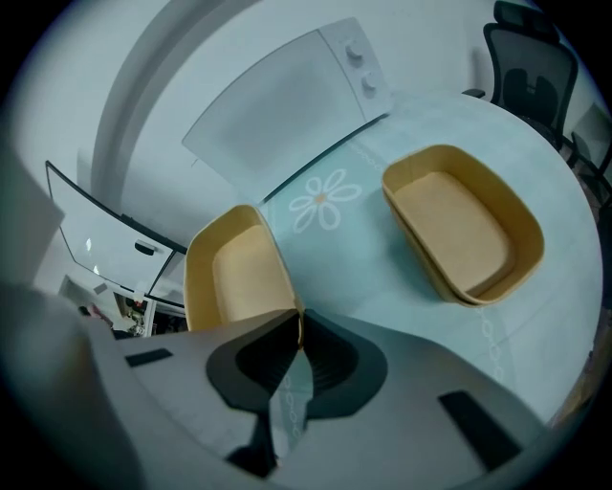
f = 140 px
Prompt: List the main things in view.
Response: Microwave, containers, table, office chair, gripper

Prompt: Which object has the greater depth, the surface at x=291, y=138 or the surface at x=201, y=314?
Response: The more distant is the surface at x=291, y=138.

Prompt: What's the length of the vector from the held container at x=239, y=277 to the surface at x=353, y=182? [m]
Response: roughly 0.243 meters

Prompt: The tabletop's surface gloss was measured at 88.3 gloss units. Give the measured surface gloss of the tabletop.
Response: 88.3 gloss units

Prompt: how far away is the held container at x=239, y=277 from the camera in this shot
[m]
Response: It's roughly 0.165 meters from the lens.

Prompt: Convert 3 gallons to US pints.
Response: Three US gallons is equal to 24 US pints.

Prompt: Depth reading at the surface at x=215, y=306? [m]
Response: I'd estimate 0.150 meters.

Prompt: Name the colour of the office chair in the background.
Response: Black

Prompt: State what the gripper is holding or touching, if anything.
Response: The rim of the left container

